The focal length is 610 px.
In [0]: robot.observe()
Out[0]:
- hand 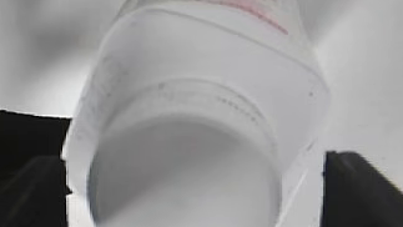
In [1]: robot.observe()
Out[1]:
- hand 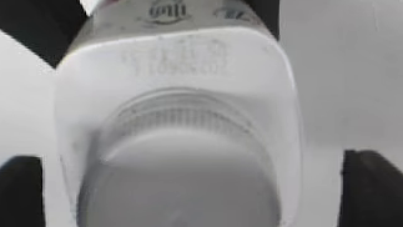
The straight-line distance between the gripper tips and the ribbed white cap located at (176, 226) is 0.9 cm.
